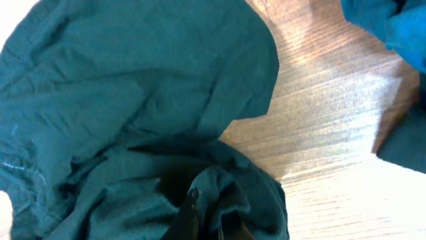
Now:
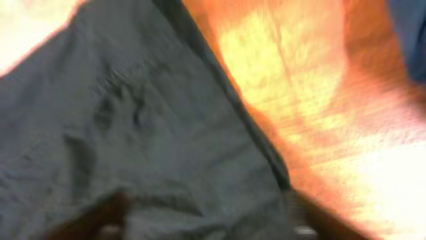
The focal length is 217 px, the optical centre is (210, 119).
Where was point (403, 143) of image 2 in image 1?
[352, 71]
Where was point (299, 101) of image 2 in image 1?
[281, 46]
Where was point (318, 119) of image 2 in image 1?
[294, 58]
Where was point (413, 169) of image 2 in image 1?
[359, 90]
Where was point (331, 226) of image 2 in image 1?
on the gripper
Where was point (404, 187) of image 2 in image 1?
[355, 104]
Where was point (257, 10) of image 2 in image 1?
out of view
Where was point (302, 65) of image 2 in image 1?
[282, 19]
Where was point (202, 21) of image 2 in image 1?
out of view
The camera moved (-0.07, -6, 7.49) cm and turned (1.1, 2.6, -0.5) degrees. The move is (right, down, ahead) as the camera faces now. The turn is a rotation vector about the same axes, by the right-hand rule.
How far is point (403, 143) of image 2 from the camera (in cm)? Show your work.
In image 1: (352, 71)
Lens distortion: small
Corrected for the turn = (352, 71) rotated by (-1.1, -2.6, 0.5) degrees = (338, 78)
Parallax in x = 338 - 403 = -65 px
Pixels from centre = 338 - 210 = 128 px
Depth = (focal length × move right - pixels from centre × move ahead) / parallax = (217 × (-0.07) - 128 × 7.49) / (-65) = (-15.19 - 958.72) / (-65) = -973.91 / (-65) = 15.0 cm
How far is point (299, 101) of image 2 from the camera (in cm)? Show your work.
In image 1: (281, 46)
Lens distortion: small
Corrected for the turn = (281, 46) rotated by (-1.1, -2.6, 0.5) degrees = (270, 52)
Parallax in y = 52 - 101 = -49 px
Pixels from centre = 52 - 119 = -67 px
Depth = (focal length × move down - pixels from centre × move ahead) / parallax = (217 × (-6) - (-67) × 7.49) / (-49) = (-1302 - (-501.83)) / (-49) = -800.17 / (-49) = 16.3 cm
